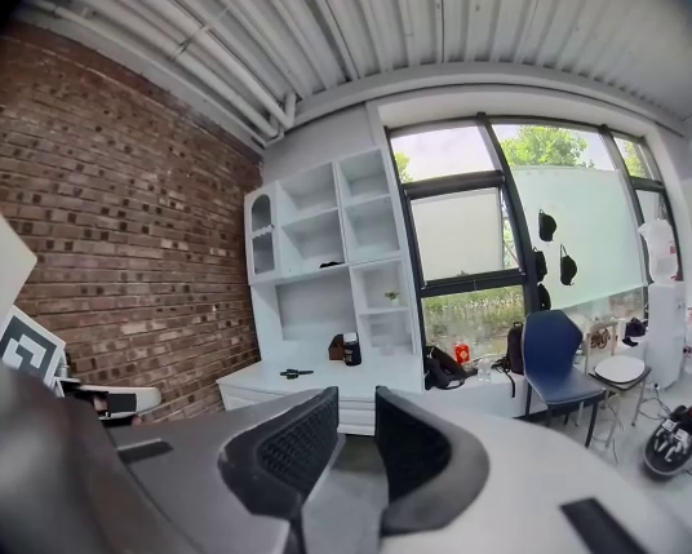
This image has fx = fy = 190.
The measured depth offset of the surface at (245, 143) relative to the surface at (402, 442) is 139.2 cm.
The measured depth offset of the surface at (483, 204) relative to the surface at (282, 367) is 38.2 cm.
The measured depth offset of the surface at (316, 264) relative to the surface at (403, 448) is 126.6 cm.
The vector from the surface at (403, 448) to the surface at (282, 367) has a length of 108.9 cm.
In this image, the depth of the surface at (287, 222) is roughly 114.8 cm.
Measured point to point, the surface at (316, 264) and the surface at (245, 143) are 128.7 cm apart.
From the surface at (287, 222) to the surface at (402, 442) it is 121.3 cm.
